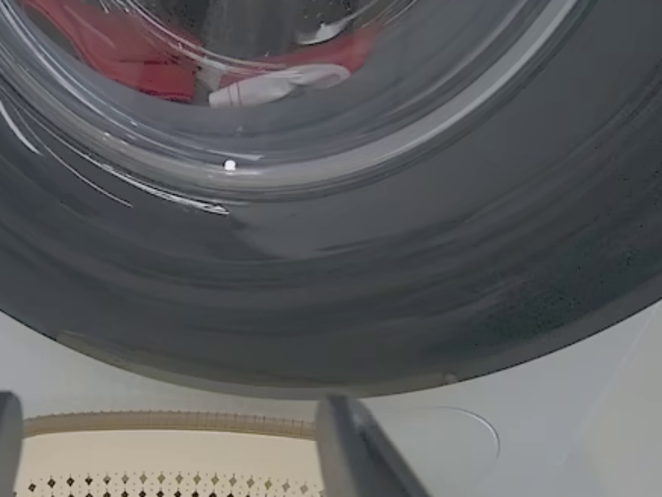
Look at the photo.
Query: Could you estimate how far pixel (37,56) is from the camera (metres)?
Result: Maybe 0.377 meters.
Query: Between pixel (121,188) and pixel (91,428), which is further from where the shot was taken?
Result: Pixel (91,428) is further away.
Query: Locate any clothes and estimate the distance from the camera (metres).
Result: (108,49), 0.400 meters
